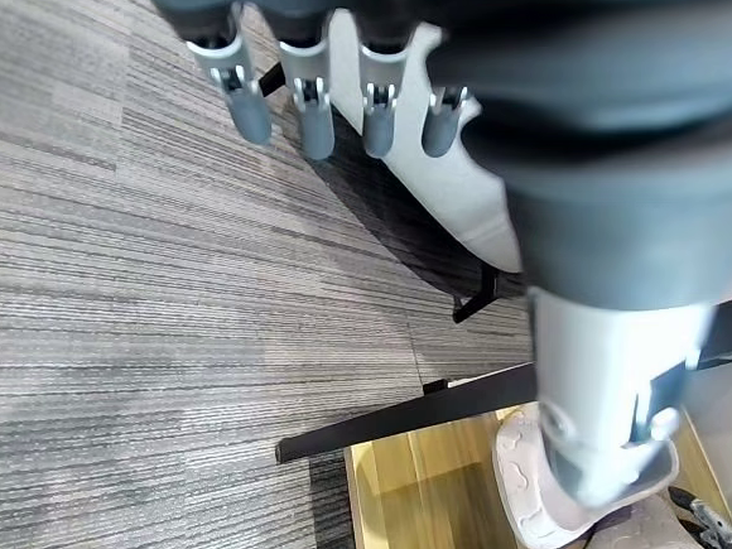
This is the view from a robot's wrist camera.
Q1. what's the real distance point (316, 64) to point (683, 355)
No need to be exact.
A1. Around 12cm.

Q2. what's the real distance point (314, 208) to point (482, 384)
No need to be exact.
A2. Around 46cm.

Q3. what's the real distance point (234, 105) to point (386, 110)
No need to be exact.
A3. Around 5cm.

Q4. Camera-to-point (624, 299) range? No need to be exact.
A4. Around 7cm.

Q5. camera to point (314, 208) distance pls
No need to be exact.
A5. Around 66cm.

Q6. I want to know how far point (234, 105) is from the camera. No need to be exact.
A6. Around 13cm.

